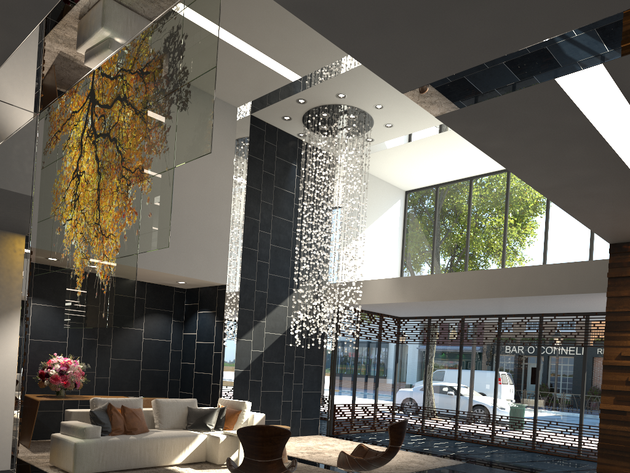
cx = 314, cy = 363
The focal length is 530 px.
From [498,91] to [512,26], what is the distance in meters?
0.48

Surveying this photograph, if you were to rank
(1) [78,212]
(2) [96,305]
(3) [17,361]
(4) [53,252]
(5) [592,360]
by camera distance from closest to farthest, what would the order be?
(3) [17,361]
(2) [96,305]
(1) [78,212]
(4) [53,252]
(5) [592,360]

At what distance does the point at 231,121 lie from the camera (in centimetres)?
931

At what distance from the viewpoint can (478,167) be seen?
11377 millimetres

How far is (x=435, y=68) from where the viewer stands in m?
2.36

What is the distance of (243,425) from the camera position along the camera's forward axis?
25.8 ft

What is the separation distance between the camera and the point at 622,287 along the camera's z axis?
502 centimetres

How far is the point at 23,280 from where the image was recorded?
3.05 m

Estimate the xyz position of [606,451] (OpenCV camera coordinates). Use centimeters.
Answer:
(278, 83, 505)

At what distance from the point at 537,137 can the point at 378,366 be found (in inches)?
382

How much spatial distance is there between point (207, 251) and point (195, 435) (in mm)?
3411

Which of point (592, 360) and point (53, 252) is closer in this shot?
point (53, 252)

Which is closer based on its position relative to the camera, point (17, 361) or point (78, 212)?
point (17, 361)

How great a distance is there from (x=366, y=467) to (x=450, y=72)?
435 cm

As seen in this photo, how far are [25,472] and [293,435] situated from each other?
5.38 m

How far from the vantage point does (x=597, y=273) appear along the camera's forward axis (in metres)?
7.90

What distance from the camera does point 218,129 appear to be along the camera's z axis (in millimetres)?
9130

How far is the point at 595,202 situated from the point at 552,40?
2.18 m

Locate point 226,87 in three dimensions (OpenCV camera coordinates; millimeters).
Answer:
(-1450, -4542, 8710)

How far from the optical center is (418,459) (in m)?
8.91

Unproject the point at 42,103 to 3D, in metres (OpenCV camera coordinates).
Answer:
(-1.51, -1.44, 2.93)

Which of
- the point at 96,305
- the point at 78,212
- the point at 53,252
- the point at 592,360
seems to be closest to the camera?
the point at 96,305
